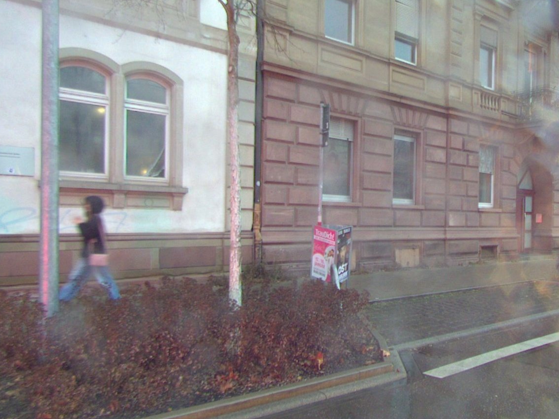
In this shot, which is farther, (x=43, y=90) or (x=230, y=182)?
(x=230, y=182)

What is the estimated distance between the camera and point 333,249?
7748 millimetres

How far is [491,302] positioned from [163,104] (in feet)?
23.0

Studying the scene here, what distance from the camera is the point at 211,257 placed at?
9708mm

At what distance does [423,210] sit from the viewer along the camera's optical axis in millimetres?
12868

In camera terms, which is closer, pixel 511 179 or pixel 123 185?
pixel 123 185

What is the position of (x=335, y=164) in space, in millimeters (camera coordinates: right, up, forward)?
(1348, 1016, 11538)

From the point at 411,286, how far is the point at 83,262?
590 cm

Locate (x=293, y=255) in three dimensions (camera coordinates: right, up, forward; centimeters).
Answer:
(32, -95, 1054)

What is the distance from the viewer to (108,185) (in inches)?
342

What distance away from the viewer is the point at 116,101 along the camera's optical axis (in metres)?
8.92

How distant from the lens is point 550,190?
1671cm

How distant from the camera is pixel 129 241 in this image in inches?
352

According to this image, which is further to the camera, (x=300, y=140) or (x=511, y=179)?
(x=511, y=179)

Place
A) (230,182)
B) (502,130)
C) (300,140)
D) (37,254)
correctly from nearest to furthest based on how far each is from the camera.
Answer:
(37,254)
(230,182)
(300,140)
(502,130)

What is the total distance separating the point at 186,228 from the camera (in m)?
9.53

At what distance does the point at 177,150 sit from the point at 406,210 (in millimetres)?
6149

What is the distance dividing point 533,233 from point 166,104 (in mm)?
14024

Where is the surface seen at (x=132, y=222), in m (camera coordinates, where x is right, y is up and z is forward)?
(-2.54, -0.24, 9.05)

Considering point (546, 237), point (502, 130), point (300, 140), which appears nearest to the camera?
point (300, 140)

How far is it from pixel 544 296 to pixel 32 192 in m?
9.32

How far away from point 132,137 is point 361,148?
521 centimetres

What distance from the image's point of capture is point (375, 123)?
11.9m
